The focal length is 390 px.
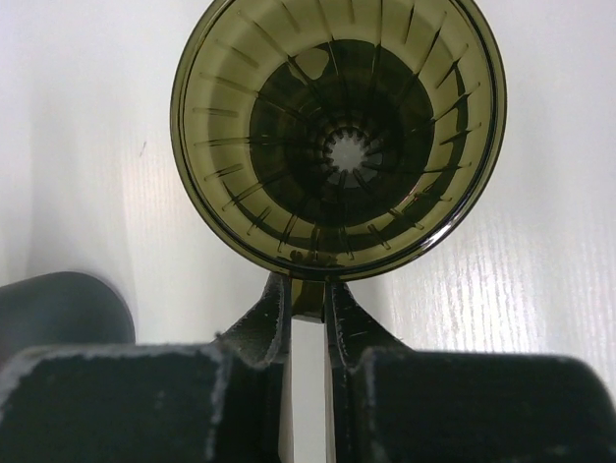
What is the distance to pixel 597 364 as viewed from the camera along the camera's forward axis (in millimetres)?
173

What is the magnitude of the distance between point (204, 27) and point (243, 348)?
4.11 inches

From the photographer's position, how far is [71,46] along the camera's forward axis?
252 millimetres

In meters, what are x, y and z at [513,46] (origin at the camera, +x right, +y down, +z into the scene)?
(0.102, -0.092, 0.188)

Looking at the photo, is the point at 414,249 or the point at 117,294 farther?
the point at 117,294

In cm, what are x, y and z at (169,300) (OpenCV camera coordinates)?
(-8.1, 4.1, 22.6)

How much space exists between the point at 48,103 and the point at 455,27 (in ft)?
0.844

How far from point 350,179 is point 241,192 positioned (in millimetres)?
63

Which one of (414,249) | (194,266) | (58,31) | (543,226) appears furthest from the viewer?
(58,31)

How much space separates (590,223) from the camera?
6.94 inches

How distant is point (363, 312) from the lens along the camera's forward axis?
0.100m

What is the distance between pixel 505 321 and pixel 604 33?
0.474 ft

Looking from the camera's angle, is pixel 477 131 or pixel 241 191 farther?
pixel 241 191

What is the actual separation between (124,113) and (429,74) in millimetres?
189

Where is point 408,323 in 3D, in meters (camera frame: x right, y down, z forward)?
(0.051, 0.047, 0.194)

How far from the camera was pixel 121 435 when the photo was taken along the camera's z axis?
31 mm

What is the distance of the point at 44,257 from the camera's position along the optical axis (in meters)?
0.249

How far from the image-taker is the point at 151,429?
3.1 centimetres

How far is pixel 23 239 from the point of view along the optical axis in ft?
0.834

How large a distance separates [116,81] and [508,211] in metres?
0.241

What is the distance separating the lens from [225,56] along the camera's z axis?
0.137 m

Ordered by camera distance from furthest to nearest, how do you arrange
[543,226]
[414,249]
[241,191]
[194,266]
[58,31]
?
1. [58,31]
2. [194,266]
3. [543,226]
4. [241,191]
5. [414,249]

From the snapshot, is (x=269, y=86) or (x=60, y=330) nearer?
(x=269, y=86)
